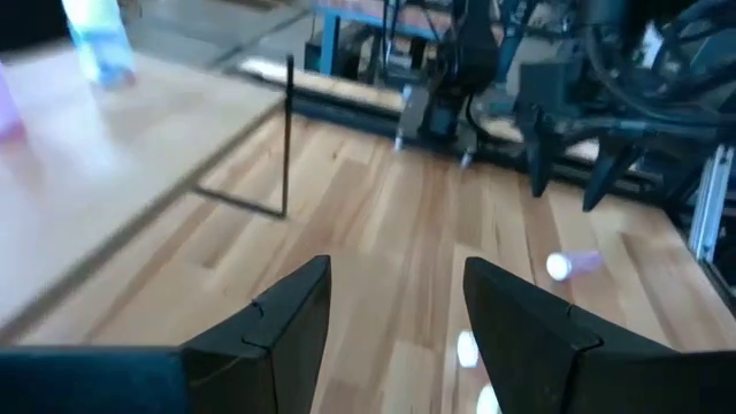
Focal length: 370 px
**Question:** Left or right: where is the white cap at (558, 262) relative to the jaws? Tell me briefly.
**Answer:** Right, judging by the image.

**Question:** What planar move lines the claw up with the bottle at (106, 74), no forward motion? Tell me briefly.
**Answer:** Approximately 21.4 cm left and 5.7 cm up.

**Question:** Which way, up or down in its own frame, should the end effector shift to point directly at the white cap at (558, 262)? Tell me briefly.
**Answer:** Shift down.

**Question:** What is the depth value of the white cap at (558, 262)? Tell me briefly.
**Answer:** That's 40.0 cm.

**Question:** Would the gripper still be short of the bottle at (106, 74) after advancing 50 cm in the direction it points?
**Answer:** Nope

